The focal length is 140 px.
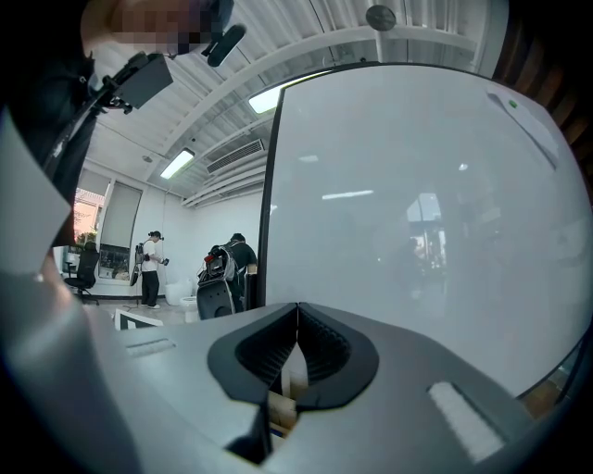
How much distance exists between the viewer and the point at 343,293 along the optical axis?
0.598 feet

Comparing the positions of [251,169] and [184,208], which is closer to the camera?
[251,169]

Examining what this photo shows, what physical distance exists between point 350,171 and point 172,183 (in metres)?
4.222

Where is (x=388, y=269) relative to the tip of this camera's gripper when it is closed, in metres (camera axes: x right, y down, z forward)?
(0.127, -0.006, 0.058)

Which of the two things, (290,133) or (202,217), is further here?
(202,217)

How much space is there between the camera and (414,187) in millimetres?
166

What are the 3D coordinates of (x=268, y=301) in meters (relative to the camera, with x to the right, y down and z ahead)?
(-0.051, 0.113, 0.222)

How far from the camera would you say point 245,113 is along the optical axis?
4.532 feet

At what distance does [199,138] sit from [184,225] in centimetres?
260.8

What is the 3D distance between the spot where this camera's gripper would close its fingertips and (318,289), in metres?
0.100

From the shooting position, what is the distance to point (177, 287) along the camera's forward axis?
2.647 meters

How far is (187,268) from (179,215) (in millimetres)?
1494

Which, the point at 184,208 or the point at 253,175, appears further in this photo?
the point at 184,208

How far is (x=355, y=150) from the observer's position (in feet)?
0.689

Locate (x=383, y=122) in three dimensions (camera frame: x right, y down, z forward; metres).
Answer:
(0.159, -0.211, 0.196)

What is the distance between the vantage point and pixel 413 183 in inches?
6.56

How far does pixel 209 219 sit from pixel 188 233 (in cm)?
86.3

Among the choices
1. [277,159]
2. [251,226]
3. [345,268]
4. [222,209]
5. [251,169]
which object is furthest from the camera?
[222,209]

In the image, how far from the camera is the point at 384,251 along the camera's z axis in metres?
0.171

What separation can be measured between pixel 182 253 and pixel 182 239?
0.380 metres

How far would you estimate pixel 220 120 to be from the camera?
1.428m

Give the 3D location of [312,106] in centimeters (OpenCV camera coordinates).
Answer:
(3.5, -31.1, 26.6)

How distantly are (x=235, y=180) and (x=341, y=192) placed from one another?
9.075ft

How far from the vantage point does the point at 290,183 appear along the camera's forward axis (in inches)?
9.70

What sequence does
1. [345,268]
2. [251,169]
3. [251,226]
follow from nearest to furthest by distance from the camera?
[345,268]
[251,169]
[251,226]

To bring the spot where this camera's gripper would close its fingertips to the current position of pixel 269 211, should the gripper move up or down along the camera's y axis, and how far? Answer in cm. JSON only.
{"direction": "up", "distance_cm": 9.6}

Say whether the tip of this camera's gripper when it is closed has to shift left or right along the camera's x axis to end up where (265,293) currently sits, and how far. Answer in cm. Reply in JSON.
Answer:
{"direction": "left", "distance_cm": 4.9}
